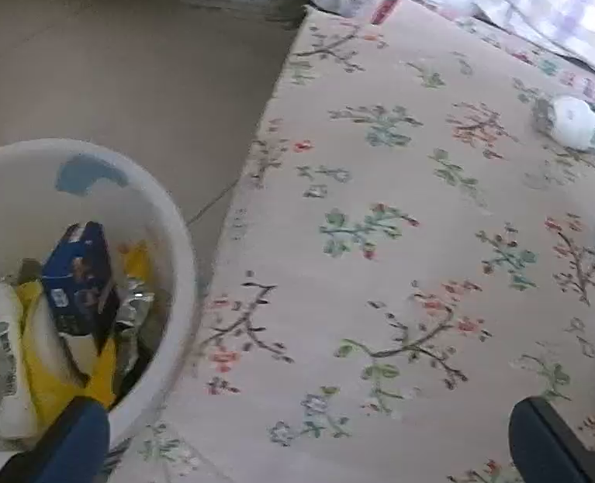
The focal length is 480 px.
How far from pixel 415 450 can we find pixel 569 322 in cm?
11.7

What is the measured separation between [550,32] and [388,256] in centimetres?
28.5

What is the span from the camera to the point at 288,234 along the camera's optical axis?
0.750 ft

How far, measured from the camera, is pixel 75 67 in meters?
0.753

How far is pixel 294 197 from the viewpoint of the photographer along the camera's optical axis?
0.242m

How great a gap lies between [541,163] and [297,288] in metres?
0.196

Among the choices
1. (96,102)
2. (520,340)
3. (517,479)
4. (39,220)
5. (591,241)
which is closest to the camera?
(517,479)

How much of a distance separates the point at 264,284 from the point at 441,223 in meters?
0.103

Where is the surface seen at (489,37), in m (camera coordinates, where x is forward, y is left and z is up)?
(0.362, -0.163, 0.178)

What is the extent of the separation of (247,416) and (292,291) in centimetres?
6.1

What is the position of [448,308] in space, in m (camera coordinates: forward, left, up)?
(0.220, -0.072, -0.032)

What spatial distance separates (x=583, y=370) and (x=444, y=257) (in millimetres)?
98

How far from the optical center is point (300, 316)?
0.676 feet

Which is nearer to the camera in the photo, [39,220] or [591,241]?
[591,241]

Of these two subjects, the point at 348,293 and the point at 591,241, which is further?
the point at 591,241

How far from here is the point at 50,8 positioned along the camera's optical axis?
85.9 cm

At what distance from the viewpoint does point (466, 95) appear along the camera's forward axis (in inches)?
12.29

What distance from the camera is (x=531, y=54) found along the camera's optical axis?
1.180 ft

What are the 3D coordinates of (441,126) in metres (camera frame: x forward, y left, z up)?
(0.293, -0.092, 0.075)

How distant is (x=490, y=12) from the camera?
362 mm

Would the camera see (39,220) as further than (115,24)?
No

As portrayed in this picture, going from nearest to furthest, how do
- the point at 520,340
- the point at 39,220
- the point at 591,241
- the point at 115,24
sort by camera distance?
1. the point at 520,340
2. the point at 591,241
3. the point at 39,220
4. the point at 115,24

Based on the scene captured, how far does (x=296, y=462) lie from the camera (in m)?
0.171
